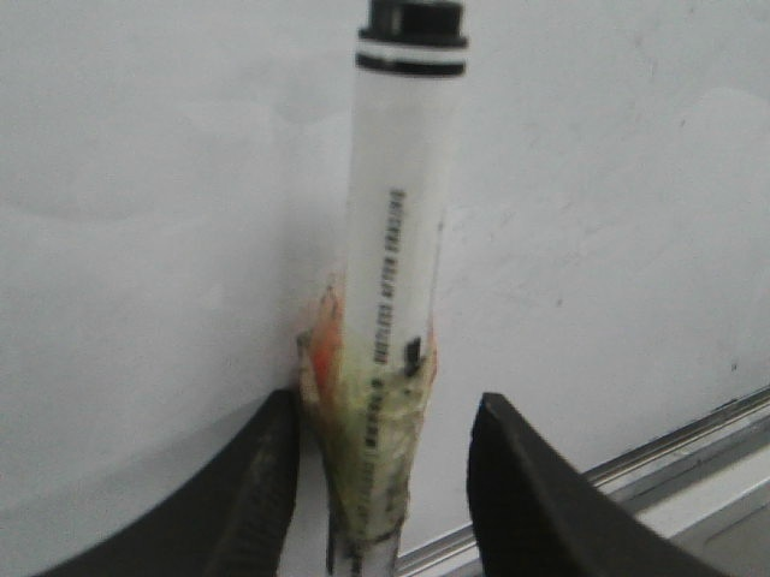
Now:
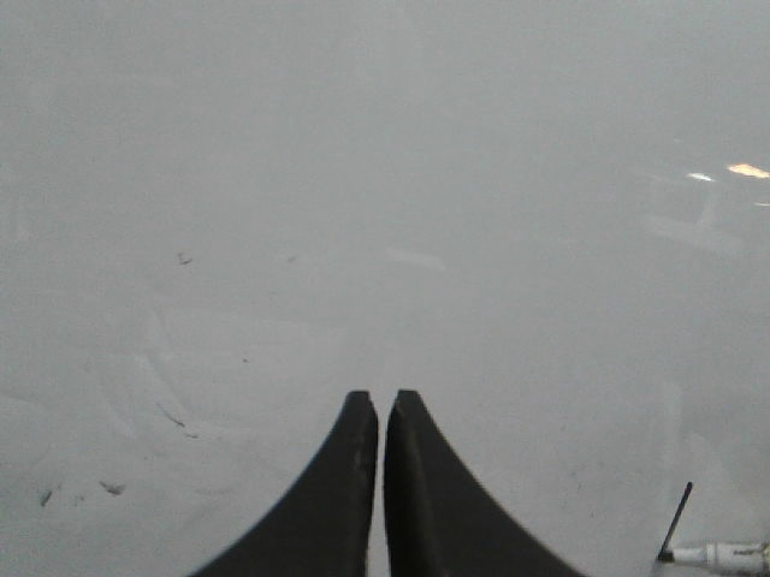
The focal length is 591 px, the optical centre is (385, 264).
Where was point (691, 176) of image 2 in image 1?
out of view
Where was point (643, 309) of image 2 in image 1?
out of view
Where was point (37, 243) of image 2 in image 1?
out of view
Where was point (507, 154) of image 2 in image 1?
out of view
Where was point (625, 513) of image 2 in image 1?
[734, 109]
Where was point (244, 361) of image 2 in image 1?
out of view
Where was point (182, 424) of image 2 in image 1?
out of view
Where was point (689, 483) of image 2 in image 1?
out of view
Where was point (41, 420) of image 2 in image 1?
out of view
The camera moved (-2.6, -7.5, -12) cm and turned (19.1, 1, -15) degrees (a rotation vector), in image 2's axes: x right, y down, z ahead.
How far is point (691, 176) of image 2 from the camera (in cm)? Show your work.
Match in image 1: out of view, so can't triangulate
Estimated depth ≈ 23.6 cm
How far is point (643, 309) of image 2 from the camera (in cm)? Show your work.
Match in image 1: out of view, so can't triangulate
Estimated depth ≈ 23.8 cm
